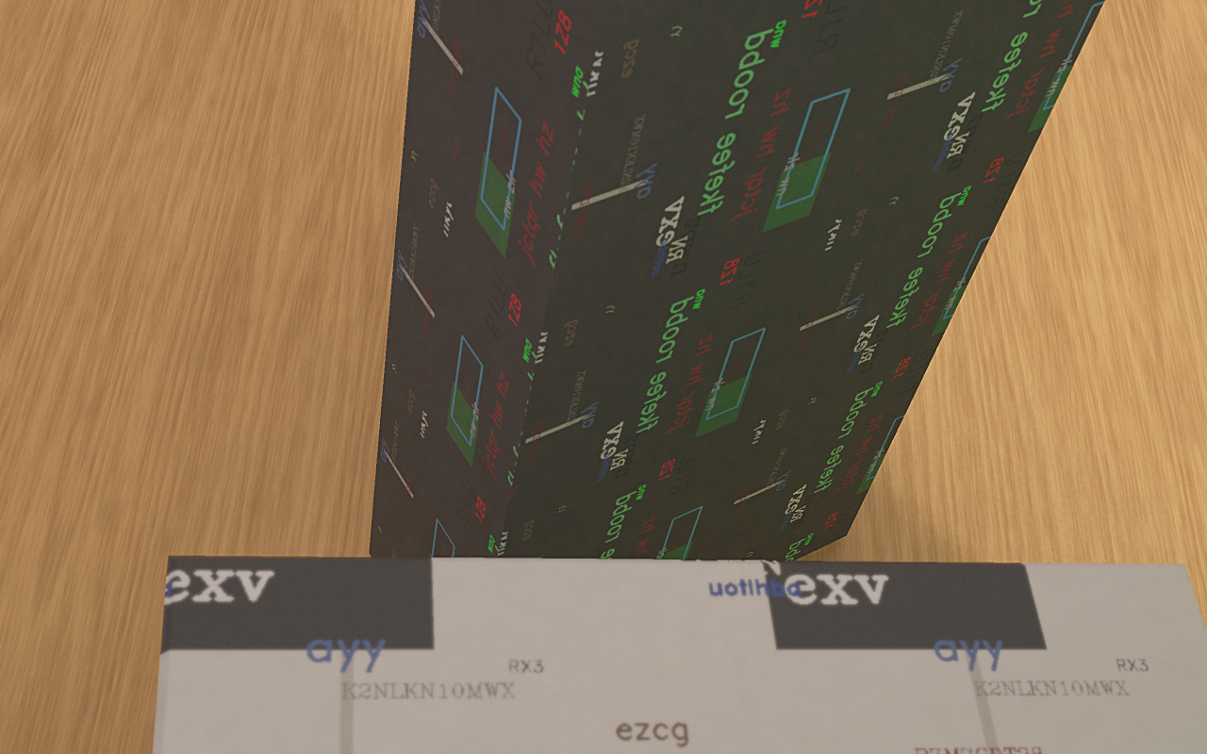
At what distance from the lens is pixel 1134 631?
155mm

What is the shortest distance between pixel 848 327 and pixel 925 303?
0.017 meters

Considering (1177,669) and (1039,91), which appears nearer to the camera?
(1177,669)

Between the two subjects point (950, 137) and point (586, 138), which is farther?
point (950, 137)

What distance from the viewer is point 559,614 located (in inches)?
5.82

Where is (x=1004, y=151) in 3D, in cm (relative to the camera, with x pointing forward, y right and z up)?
(26.8, 6.1, 3.4)

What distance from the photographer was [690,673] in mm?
146

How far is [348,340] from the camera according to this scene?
37.3cm

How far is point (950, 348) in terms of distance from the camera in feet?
1.304

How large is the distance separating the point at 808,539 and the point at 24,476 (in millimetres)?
154

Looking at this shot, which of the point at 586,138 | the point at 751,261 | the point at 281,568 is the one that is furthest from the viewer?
the point at 751,261

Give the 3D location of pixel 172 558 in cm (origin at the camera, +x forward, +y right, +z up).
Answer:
(14.6, -3.6, -1.5)

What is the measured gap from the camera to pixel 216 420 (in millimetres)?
356

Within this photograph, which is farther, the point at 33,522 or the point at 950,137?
the point at 33,522

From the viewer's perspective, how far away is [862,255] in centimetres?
26.9

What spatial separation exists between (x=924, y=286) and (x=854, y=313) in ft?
0.049

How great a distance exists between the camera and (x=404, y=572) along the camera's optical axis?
5.83 inches

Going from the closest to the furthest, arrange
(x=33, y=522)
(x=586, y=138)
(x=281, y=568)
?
(x=281, y=568), (x=586, y=138), (x=33, y=522)

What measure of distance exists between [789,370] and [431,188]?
70 mm

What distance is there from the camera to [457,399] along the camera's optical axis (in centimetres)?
27.0

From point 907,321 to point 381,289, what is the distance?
132mm

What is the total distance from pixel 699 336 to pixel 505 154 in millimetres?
49

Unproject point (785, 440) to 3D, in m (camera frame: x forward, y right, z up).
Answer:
(0.306, 0.032, -0.011)
